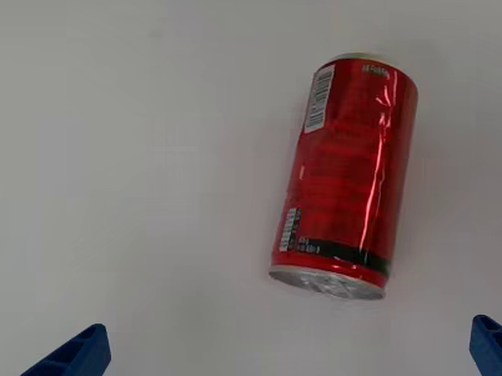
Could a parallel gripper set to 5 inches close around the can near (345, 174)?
yes
